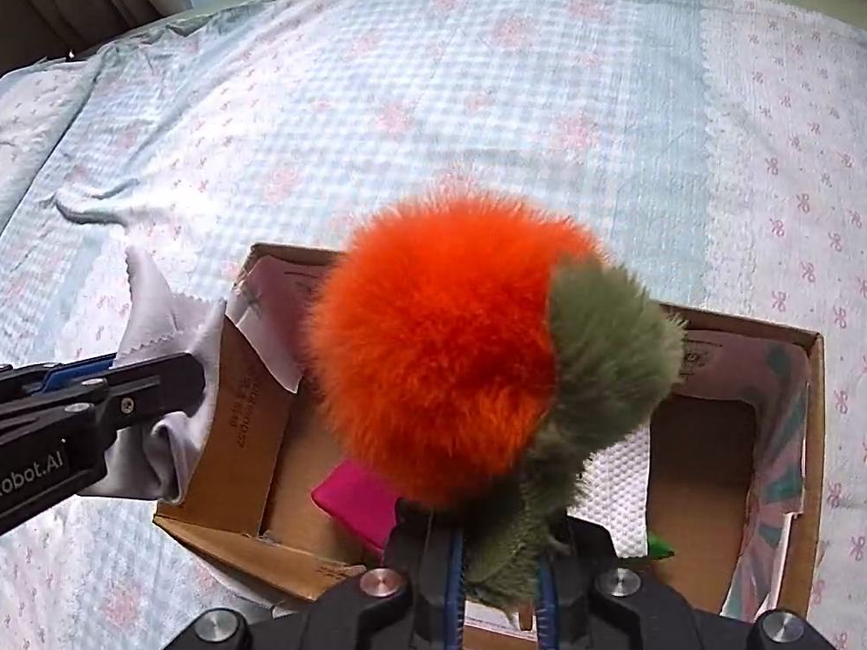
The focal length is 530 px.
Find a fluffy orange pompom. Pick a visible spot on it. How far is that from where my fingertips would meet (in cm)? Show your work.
Where the fingertips would meet: at (497, 492), depth ~ 12.9 cm
Fluffy orange pompom: at (440, 350), depth ~ 8.9 cm
Ahead = object depth - fingertip depth = 8.9 - 12.9 = -4.0 cm
Right of the fingertips ~ -1.0 cm
Down from the fingertips ~ -3.6 cm
Distance = sqrt(ahead**2 + right**2 + down**2) = sqrt((-4.0)**2 + (-1.0)**2 + (-3.6)**2) = 5.5 cm
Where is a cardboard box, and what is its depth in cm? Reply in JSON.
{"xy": [810, 411], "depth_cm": 20.7}
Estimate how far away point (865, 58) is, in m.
0.395
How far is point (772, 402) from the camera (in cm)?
26.6
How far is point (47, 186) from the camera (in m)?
0.578
